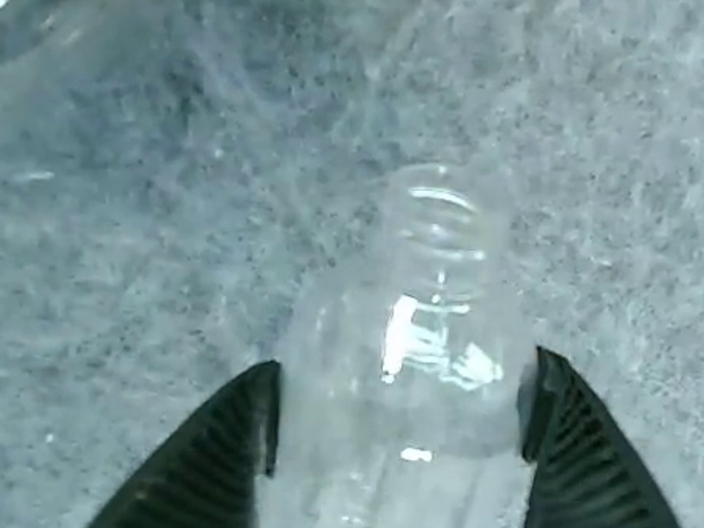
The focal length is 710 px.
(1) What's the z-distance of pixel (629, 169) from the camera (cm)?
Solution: about 16.9 centimetres
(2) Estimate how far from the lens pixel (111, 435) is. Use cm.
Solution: about 16.8 centimetres
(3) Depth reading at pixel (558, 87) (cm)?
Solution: about 16.4 centimetres
